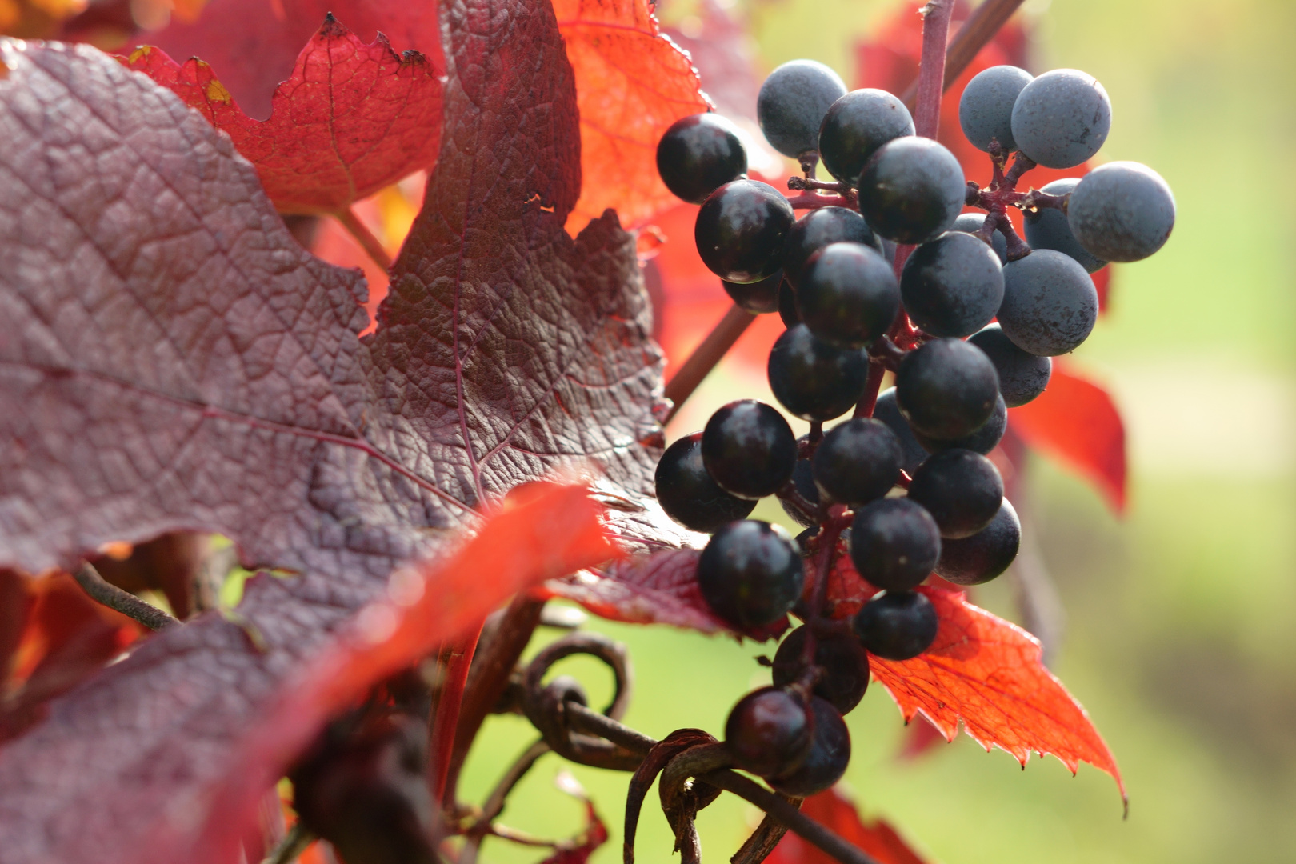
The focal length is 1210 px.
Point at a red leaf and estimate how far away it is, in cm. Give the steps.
Pixel: (322, 118)
Opposite edges: (122, 61), (438, 129)
Span in the image = sqrt((438 - 122)^2 + (129 - 61)^2) = 323 px
Real span: about 3.6 cm
Depth = focal length * real span / span in the image = 1210 * 3.6 / 323 = 13.5 cm
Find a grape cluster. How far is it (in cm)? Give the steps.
Pixel: (869, 330)
Opposite edges: (760, 775), (978, 75)
Span in the image = sqrt((978 - 760)^2 + (775 - 75)^2) = 733 px
Real span: about 7.1 cm
Depth = focal length * real span / span in the image = 1210 * 7.1 / 733 = 11.7 cm
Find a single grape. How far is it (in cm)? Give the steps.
Pixel: (1122, 211)
Opposite edges: (1067, 211), (1173, 210)
Span in the image = sqrt((1173 - 1067)^2 + (211 - 210)^2) = 106 px
Real span: about 1.0 cm
Depth = focal length * real span / span in the image = 1210 * 1.0 / 106 = 11.4 cm
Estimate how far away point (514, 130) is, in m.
0.125
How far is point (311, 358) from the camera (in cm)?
11.5
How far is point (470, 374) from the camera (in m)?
0.127
